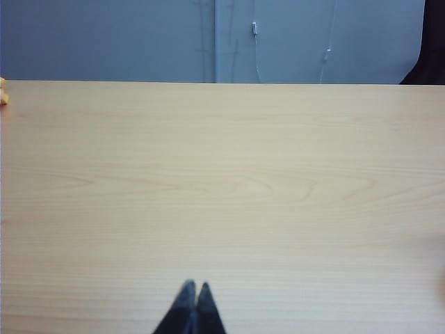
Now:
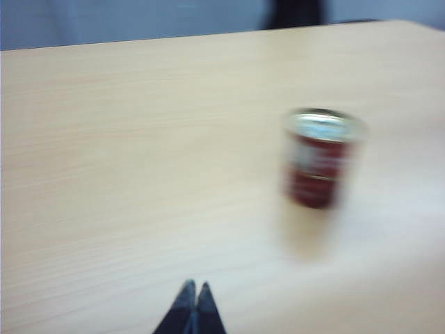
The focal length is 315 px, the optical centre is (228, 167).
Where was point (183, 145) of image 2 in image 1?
[332, 195]
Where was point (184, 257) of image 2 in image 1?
[341, 316]
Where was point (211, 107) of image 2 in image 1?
[359, 159]
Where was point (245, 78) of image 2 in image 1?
[395, 133]
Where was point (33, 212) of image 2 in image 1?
[201, 232]
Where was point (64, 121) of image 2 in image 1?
[223, 152]
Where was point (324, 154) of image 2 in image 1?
out of view
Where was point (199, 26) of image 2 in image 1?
[326, 69]
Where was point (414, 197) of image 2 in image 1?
out of view
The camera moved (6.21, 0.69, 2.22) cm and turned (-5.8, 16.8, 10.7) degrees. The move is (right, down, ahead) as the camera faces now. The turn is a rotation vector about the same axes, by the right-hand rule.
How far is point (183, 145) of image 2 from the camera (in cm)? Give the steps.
In image 1: (332, 195)
Lens distortion: small
With the camera's turn undone = (332, 195) rotated by (5.8, -16.8, -10.7) degrees = (237, 152)
Shift in x = 237 - 183 = 54 px
Pixels from centre = 237 - 228 = 9 px
Depth = (focal length × move right - pixels from centre × move ahead) / shift = (315 × 6.21 - 9 × 2.22) / 54 = (1956.15 - 19.98) / 54 = 1936.17 / 54 = 35.9 cm
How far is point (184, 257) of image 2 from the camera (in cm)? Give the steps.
In image 1: (341, 316)
Lens distortion: small
With the camera's turn undone = (341, 316) rotated by (5.8, -16.8, -10.7) degrees = (262, 258)
Shift in x = 262 - 184 = 78 px
Pixels from centre = 262 - 228 = 34 px
Depth = (focal length × move right - pixels from centre × move ahead) / shift = (315 × 6.21 - 34 × 2.22) / 78 = (1956.15 - 75.48) / 78 = 1880.67 / 78 = 24.1 cm
